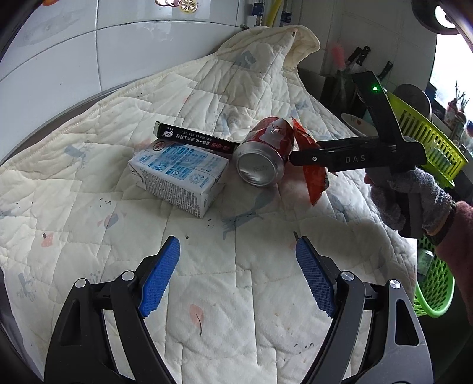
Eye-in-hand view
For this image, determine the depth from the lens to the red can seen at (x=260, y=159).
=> 20.2 centimeters
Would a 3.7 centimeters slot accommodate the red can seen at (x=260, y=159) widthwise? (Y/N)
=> N
